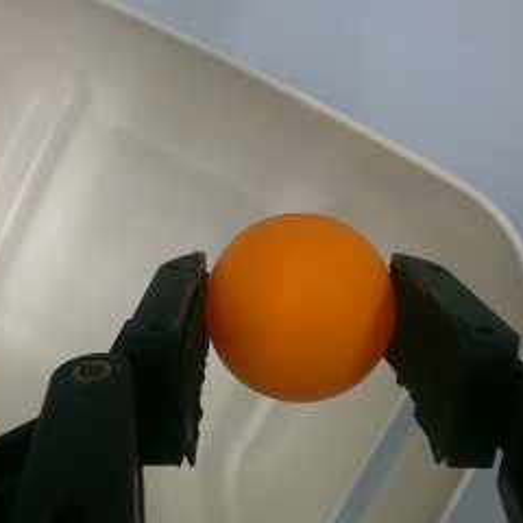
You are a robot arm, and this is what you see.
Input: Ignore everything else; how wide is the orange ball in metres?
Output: 0.034 m.
